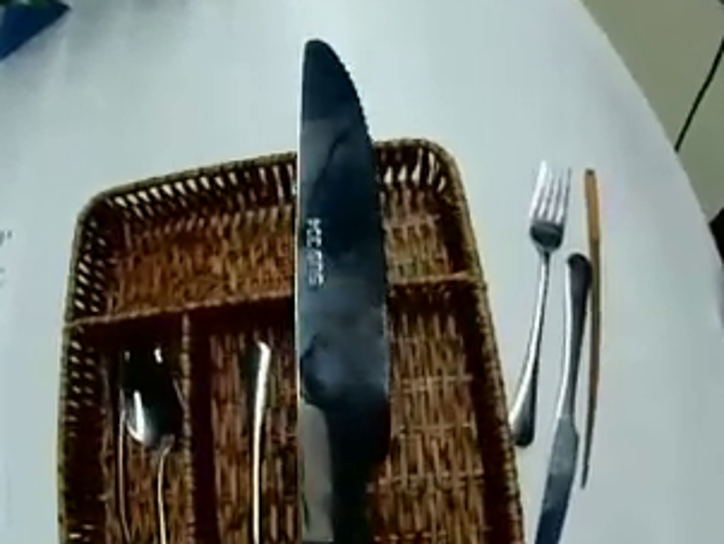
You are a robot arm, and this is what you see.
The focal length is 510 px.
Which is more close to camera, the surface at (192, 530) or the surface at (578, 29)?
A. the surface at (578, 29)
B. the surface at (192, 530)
B
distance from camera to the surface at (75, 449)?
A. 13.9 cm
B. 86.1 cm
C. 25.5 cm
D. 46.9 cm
C
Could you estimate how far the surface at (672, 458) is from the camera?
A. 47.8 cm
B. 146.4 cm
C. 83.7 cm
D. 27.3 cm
D
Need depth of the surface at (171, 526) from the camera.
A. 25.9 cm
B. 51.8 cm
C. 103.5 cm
A
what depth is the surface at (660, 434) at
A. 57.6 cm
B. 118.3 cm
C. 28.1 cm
C
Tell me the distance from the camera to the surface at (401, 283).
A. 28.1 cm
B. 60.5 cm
A
